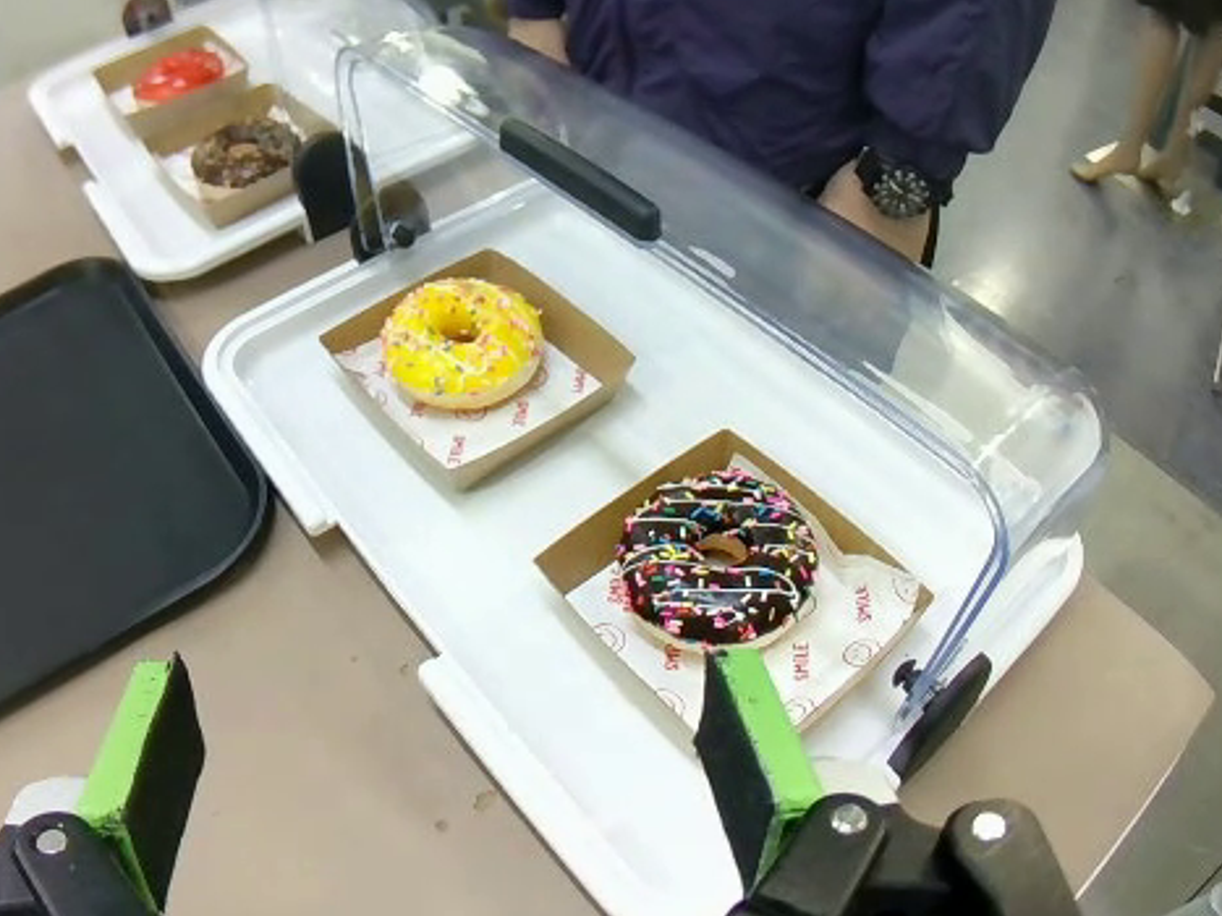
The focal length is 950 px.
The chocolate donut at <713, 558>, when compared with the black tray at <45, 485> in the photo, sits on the right.
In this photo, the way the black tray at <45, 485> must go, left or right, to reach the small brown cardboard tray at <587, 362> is right.
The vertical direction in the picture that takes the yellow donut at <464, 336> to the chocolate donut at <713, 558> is down.
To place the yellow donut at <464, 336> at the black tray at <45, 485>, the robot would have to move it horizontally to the left in the image.
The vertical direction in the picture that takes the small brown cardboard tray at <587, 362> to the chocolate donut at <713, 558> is down.
